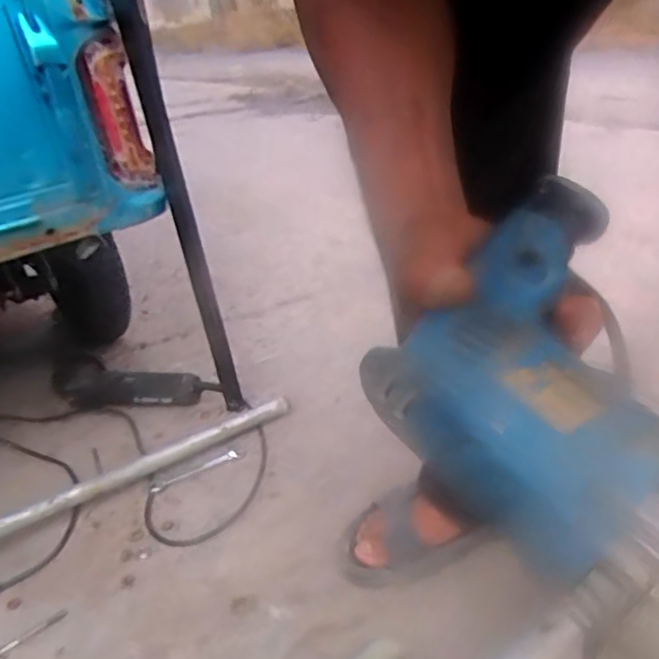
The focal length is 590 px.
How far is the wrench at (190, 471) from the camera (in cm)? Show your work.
Opposite edges: (149, 489), (240, 452)
Real span parallel to the image plane ≈ 14.8 cm
Span in pixels = √((240 − 149)² + (489 − 452)²) = 98 px
Depth = focal length × real span / span in pixels = 590 × 14.8 / 98 = 89.1 cm
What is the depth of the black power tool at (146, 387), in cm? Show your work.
Opposite edges: (53, 385), (220, 385)
Real span parallel to the image plane ≈ 30.2 cm
Span in pixels = 220 − 53 = 167 px
Depth = focal length × real span / span in pixels = 590 × 30.2 / 167 = 106.7 cm
